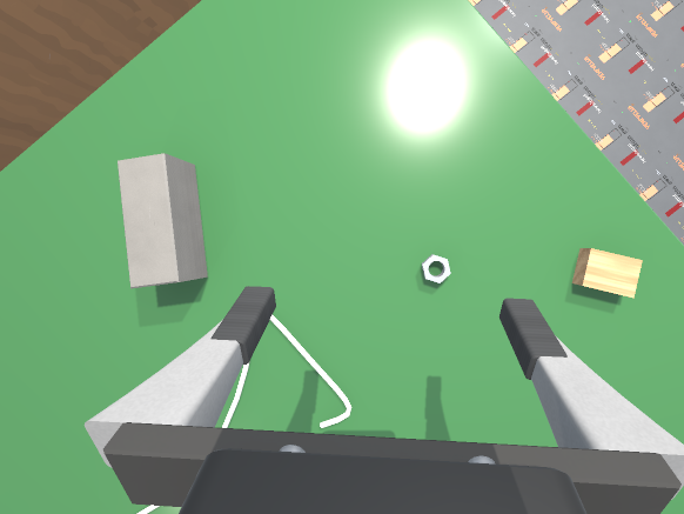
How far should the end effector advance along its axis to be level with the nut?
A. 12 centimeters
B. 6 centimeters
A.
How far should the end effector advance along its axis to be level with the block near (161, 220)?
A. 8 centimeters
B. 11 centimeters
B.
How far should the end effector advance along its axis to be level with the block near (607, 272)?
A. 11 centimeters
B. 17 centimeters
A.
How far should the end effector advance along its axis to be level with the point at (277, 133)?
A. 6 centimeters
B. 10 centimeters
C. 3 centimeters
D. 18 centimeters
D.
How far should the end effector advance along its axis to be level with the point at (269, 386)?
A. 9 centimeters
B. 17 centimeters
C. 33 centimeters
A.
